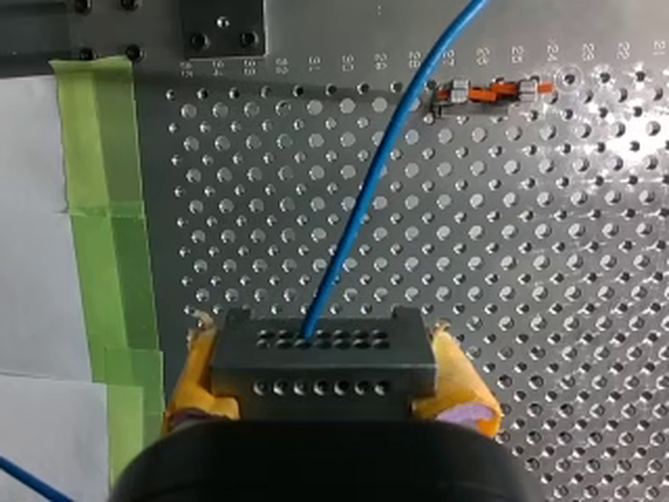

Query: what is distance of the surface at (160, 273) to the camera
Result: The camera is 41.8 cm from the surface at (160, 273).
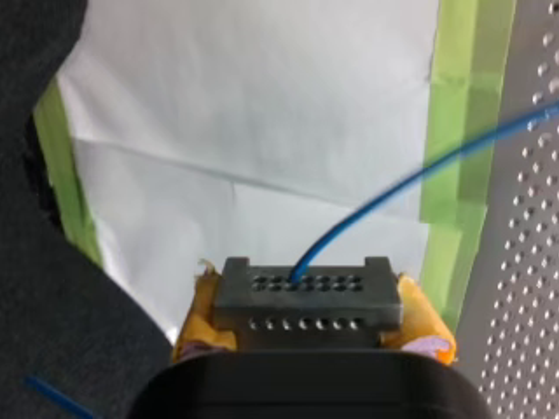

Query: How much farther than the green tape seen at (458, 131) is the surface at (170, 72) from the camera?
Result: I'd say 9.1 cm.
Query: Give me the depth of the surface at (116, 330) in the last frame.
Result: Around 63.3 cm.
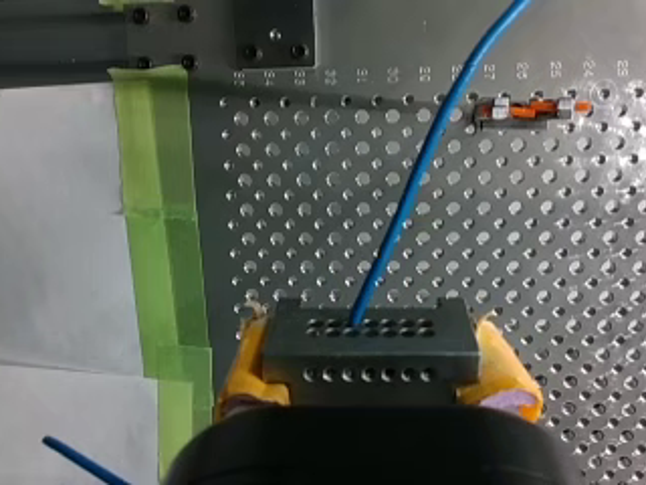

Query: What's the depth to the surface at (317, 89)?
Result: It's roughly 39.5 cm from the lens.
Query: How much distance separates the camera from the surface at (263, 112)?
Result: 40.3 cm.
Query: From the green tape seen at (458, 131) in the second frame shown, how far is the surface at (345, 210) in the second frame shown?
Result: About 12.2 cm, straight-line.
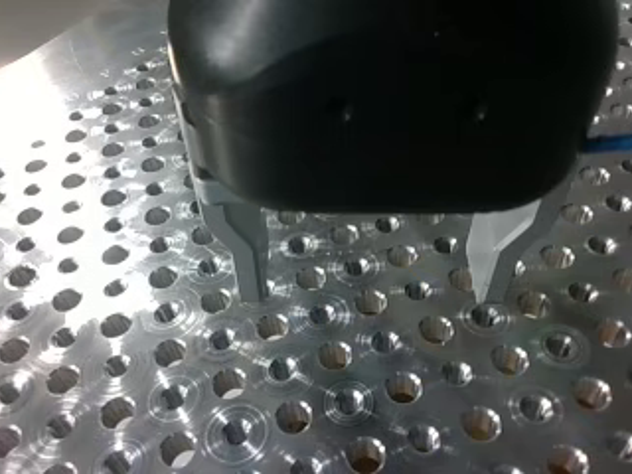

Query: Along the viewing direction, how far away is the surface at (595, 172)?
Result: Around 19.9 cm.
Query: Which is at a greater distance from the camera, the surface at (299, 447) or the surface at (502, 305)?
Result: It would be the surface at (502, 305).
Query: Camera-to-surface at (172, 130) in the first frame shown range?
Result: Approximately 40.0 cm.
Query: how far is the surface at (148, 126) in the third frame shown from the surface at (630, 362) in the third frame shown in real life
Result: About 36.1 cm.
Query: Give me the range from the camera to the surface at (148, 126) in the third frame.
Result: I'd estimate 41.6 cm.
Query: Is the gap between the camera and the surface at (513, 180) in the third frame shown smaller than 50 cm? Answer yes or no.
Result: Yes
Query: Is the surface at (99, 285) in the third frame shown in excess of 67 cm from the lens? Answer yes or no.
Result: No
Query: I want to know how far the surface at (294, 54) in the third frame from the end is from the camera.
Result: Maybe 42.9 cm.
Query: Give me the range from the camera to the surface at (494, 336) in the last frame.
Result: Roughly 15.8 cm.
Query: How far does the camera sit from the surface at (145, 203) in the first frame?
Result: Roughly 41.0 cm from the viewpoint.
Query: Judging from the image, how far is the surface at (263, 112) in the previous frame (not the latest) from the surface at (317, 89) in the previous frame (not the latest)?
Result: roughly 3.9 cm
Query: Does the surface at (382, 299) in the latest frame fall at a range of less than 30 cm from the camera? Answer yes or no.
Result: Yes
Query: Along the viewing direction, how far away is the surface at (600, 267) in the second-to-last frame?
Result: I'd estimate 39.0 cm.
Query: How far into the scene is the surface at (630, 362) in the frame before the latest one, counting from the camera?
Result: 39.9 cm from the camera.
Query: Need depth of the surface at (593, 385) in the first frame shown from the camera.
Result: Somewhere near 41.8 cm.
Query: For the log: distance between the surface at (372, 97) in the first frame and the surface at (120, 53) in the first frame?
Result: About 15.9 cm apart.
